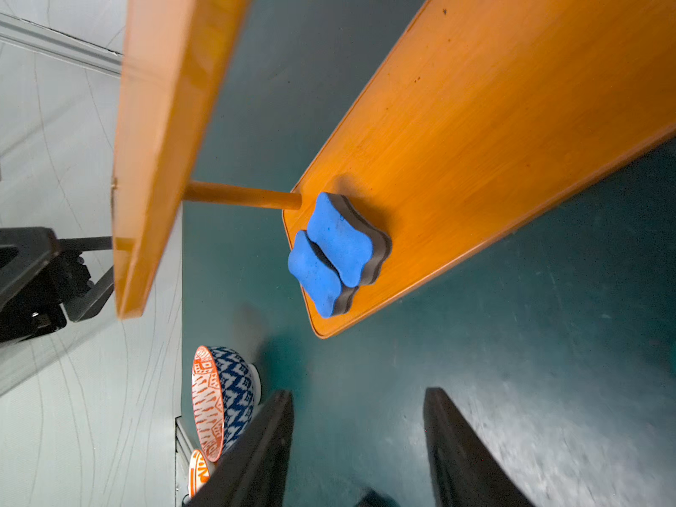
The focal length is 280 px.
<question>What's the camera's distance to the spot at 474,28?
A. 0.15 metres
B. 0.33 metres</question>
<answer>A</answer>
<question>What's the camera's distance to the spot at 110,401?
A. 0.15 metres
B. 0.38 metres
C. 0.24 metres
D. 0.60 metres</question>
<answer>D</answer>
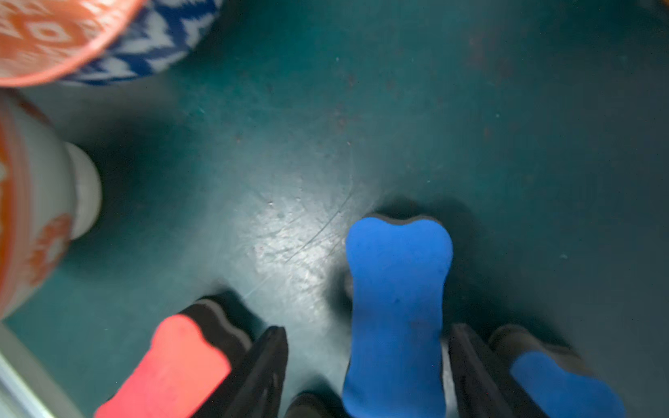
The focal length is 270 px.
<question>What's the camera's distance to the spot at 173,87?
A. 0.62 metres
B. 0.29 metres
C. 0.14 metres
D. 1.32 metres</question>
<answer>C</answer>
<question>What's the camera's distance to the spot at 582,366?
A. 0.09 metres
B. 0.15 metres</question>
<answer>A</answer>
